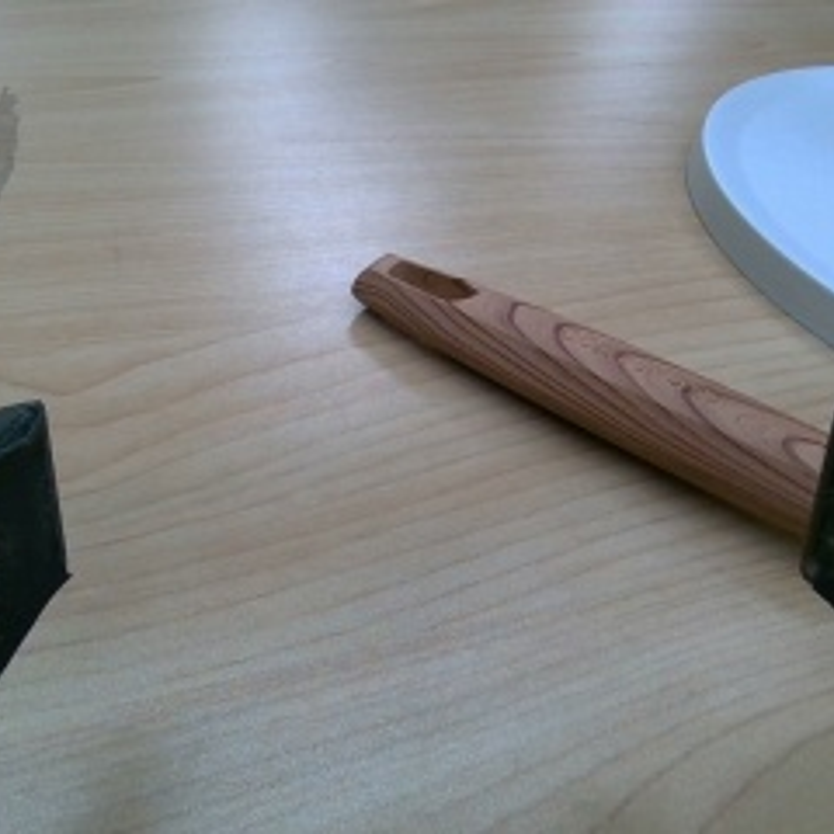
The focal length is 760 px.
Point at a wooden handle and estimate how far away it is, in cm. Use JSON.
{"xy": [745, 453], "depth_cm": 14.0}
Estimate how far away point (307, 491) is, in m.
0.148
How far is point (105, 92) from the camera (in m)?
0.263
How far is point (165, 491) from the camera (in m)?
0.145
